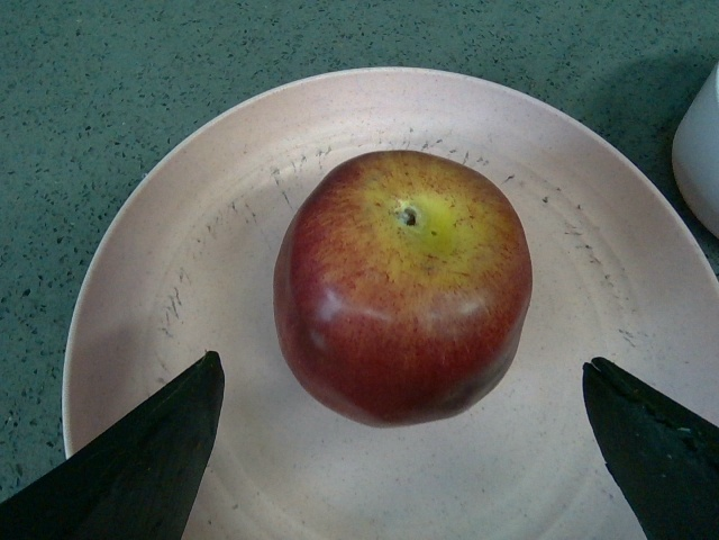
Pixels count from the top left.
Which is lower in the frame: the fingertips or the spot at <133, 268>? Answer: The fingertips
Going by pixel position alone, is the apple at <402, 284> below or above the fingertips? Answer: Above
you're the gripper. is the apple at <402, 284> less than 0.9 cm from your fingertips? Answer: Nope
